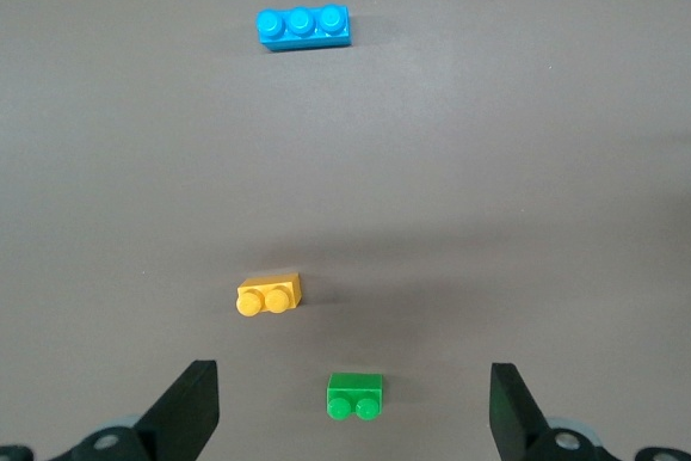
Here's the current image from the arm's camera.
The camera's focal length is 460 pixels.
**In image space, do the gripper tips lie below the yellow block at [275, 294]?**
yes

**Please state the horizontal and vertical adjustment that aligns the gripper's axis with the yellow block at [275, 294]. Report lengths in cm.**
11.0 cm to the left, then 7.1 cm down

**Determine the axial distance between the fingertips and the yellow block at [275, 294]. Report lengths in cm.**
about 33.1 cm

